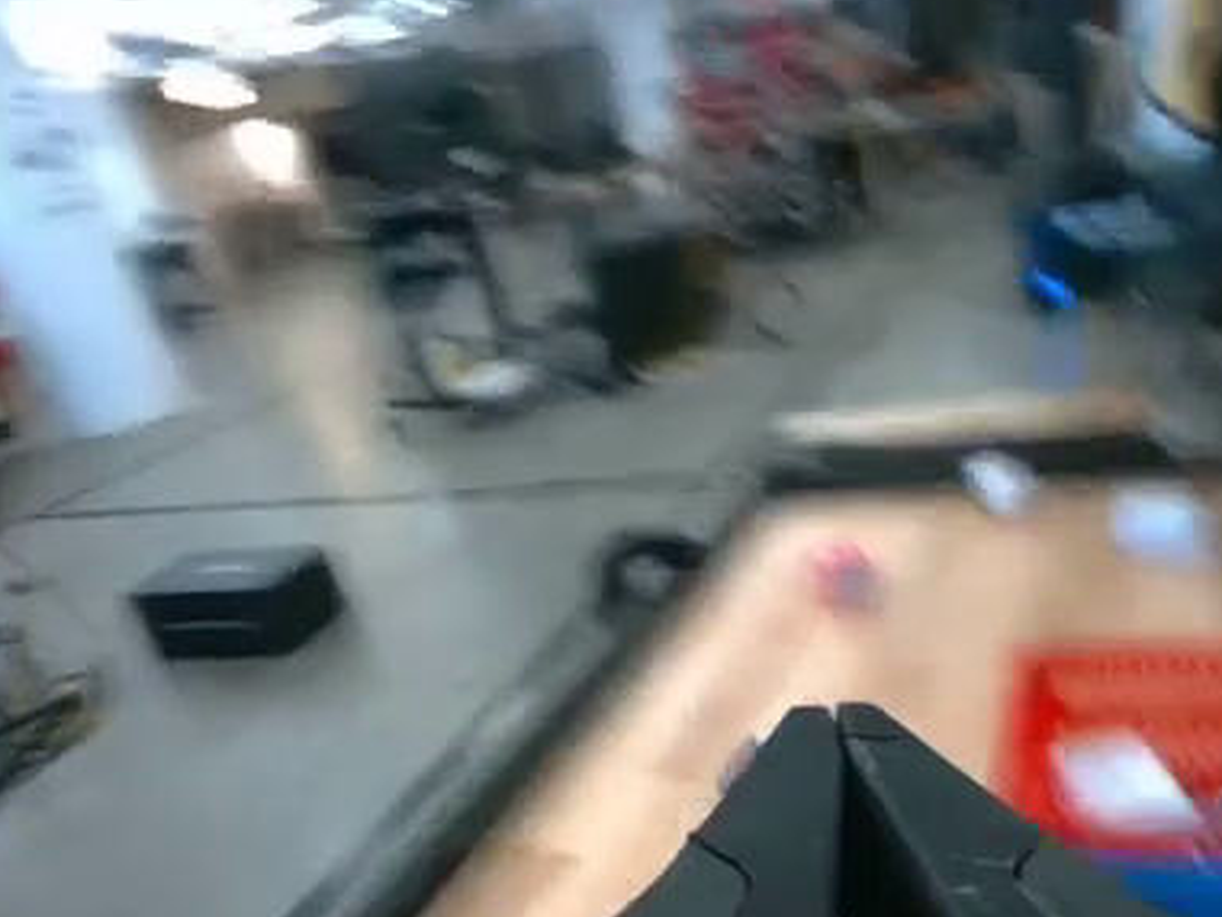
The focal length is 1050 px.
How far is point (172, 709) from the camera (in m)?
2.58
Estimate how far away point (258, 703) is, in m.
2.52
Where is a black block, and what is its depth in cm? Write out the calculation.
Pixel: (233, 603)
Edges: (140, 609), (342, 598)
Apparent span = √((342 - 140)² + (609 - 598)²) = 202 px
Real span ≈ 56.2 cm
Depth = focal length · real span / apparent span = 1050 · 56.2 / 202 = 292.1 cm
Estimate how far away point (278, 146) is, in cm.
512.7
